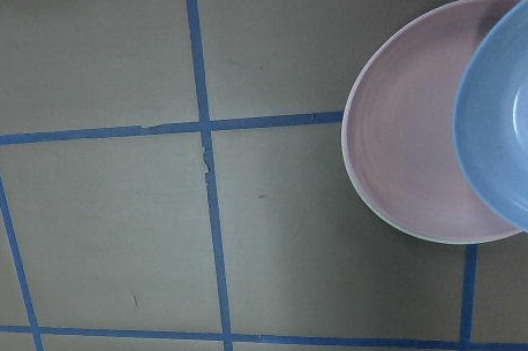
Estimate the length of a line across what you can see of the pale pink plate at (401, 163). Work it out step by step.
Real size: about 19.0 cm
Opposite edges: (430, 239), (431, 11)
Apparent size = sqrt((431 - 430)^2 + (239 - 11)^2) = 228 px
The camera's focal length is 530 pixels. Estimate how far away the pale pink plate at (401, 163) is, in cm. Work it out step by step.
Depth = focal length * real size / apparent size = 530 * 19.0 / 228 = 44.2 cm
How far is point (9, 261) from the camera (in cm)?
62.9
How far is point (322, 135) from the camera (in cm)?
48.9
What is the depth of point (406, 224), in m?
0.475
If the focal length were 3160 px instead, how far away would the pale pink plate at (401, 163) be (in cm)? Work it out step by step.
Depth = focal length * real size / apparent size = 3160 * 19.0 / 228 = 263.3 cm
